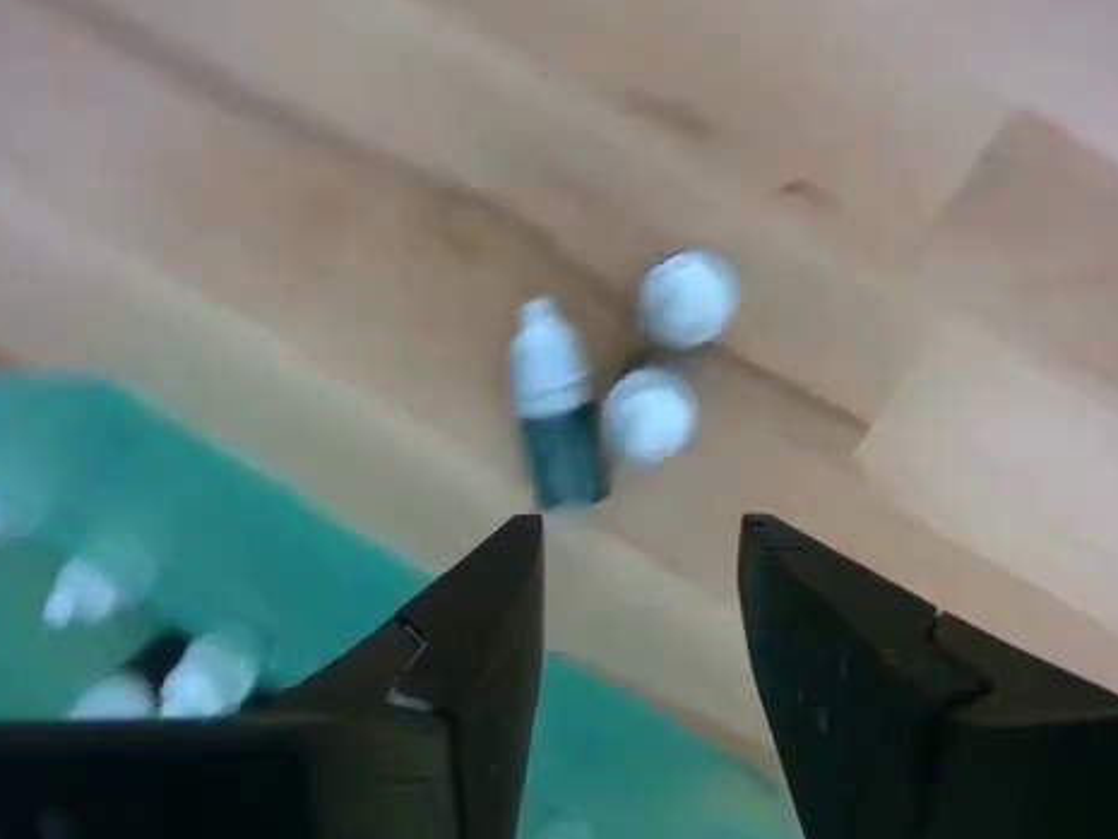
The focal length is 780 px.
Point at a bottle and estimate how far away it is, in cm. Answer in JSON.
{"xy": [551, 402], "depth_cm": 17.6}
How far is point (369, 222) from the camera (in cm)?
18.9
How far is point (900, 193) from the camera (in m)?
0.171
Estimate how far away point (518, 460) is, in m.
0.199
